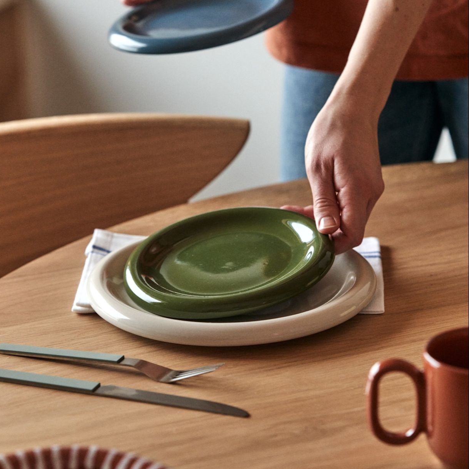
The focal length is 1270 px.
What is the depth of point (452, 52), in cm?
166.3
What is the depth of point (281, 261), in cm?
119.5
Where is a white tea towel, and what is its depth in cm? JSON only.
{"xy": [120, 241], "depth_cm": 132.8}
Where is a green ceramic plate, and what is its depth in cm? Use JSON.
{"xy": [228, 263], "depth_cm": 120.8}
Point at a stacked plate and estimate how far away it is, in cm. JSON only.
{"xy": [232, 280], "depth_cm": 117.7}
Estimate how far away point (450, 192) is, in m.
1.45
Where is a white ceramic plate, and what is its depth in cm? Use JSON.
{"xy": [239, 330], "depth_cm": 109.2}
